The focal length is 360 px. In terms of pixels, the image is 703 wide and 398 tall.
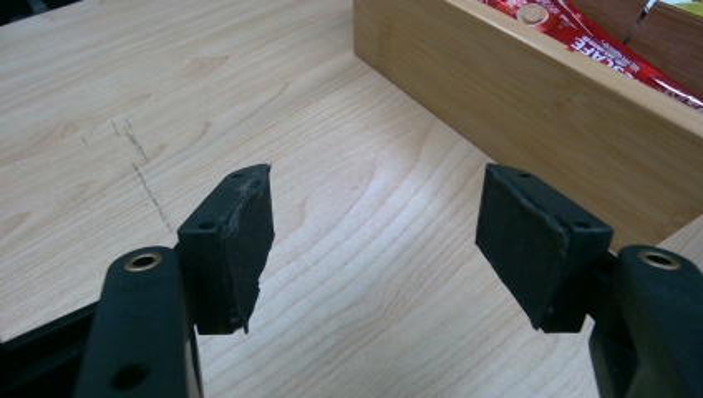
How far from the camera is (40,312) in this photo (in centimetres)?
17.4

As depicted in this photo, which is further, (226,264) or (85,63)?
(85,63)

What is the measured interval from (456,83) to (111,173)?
0.218m

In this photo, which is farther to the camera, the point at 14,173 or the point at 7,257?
the point at 14,173

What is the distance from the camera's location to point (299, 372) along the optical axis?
0.156 m

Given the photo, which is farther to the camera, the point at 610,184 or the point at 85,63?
the point at 85,63

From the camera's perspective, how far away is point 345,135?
23.5 cm

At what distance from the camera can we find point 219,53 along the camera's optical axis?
11.49 inches

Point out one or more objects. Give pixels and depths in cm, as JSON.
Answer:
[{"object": "box wall", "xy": [531, 100], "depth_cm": 17.6}]

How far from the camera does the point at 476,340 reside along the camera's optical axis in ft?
0.528

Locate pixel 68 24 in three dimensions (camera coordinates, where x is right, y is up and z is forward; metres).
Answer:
(-0.259, 0.161, 0.327)

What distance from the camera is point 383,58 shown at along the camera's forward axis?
0.257 meters

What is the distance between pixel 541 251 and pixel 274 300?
13.0 centimetres

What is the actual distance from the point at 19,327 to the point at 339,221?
0.161 metres

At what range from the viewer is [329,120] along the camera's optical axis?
244mm

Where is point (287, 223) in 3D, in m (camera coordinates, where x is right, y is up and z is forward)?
(-0.035, -0.013, 0.199)

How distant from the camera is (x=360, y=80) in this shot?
0.267 m

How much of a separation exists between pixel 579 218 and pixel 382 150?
15.9cm
